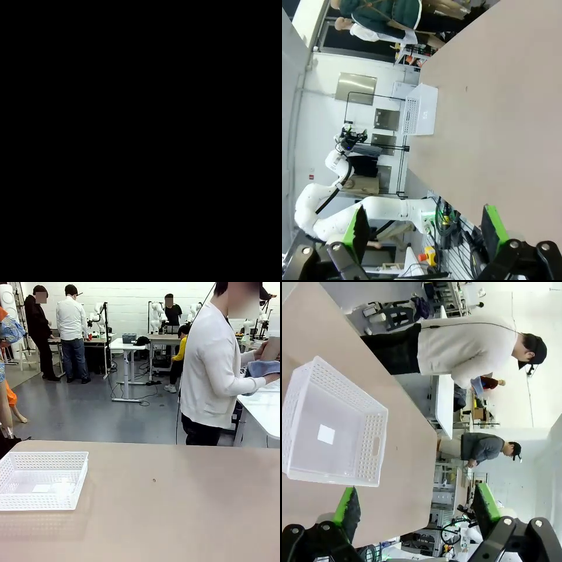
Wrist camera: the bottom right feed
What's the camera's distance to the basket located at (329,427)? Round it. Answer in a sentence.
Looking through the camera, the basket located at (329,427) is about 0.5 metres away.

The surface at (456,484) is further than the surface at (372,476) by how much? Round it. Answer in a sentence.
Along the optical axis, the surface at (456,484) is offset behind the surface at (372,476) by 2.0 metres.

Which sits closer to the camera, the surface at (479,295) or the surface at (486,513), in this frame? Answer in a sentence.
The surface at (479,295) and the surface at (486,513) differ in depth, and the closer of them is the surface at (486,513).

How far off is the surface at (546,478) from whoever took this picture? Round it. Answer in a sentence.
The surface at (546,478) is at a depth of 3.7 metres.

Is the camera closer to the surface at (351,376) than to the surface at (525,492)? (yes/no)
Yes

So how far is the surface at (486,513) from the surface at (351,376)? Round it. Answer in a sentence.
The surface at (486,513) and the surface at (351,376) are 0.5 metres apart.

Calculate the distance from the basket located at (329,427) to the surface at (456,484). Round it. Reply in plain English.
Straight-line distance, the basket located at (329,427) to the surface at (456,484): 2.3 metres.

